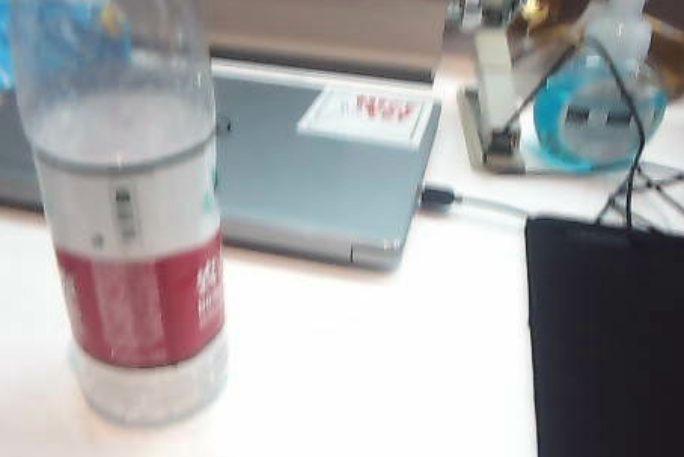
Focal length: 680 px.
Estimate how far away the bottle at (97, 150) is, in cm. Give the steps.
Actual size ≈ 5.9 cm
Endpoints: (33, 157), (216, 138)
Apparent size = sqrt((216 - 33)^2 + (157 - 138)^2) = 184 px
Distance from the camera = focal length * actual size / apparent size = 680 * 5.9 / 184 = 21.8 cm
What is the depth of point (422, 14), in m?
0.682
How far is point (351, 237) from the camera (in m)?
0.377
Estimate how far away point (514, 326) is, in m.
0.350
